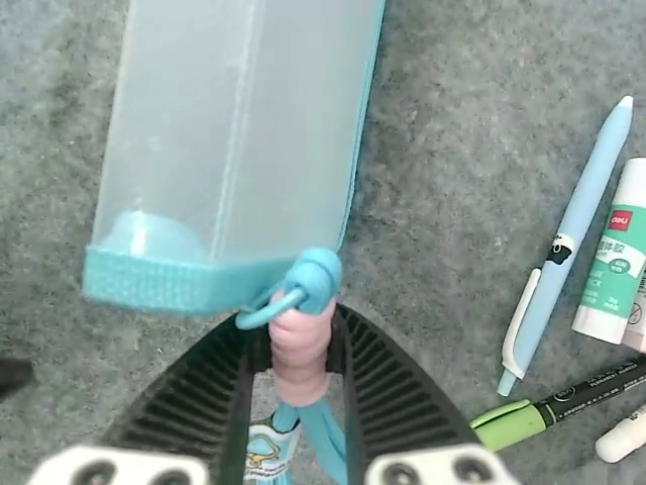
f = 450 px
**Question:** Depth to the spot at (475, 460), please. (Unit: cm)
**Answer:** About 7.7 centimeters

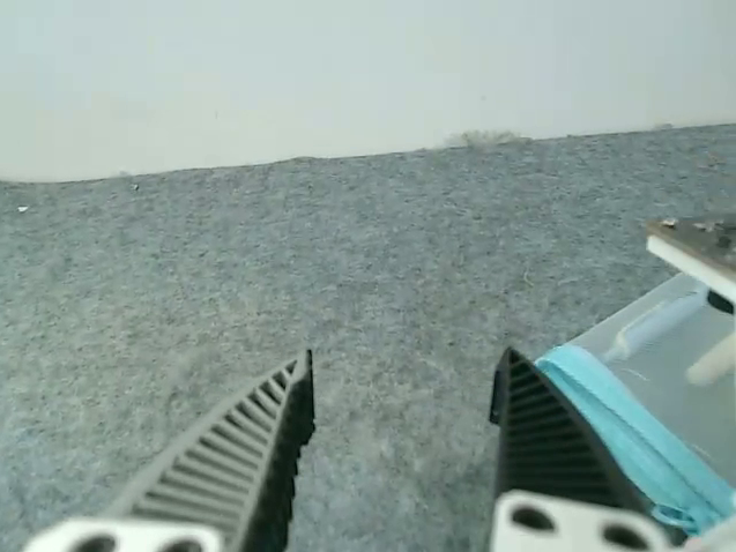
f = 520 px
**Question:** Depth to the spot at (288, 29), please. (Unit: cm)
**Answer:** About 34.9 centimeters

